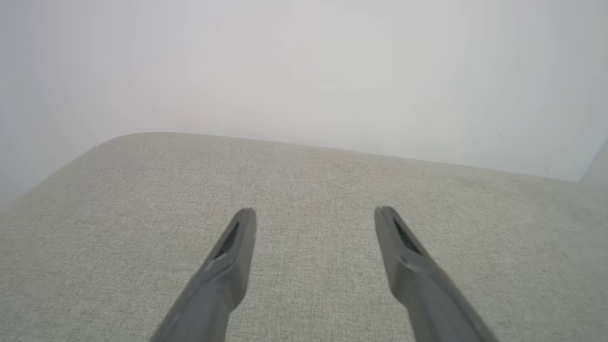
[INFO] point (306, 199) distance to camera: 34.9 cm
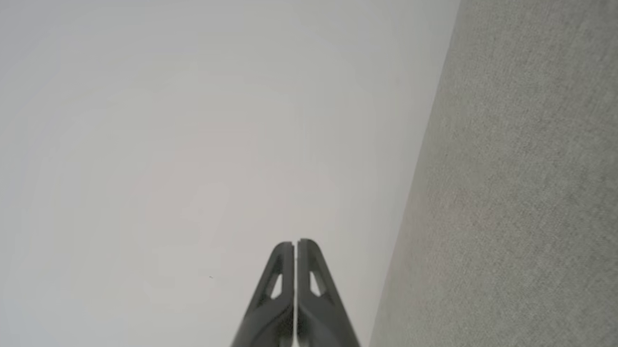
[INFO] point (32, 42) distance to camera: 46.5 cm
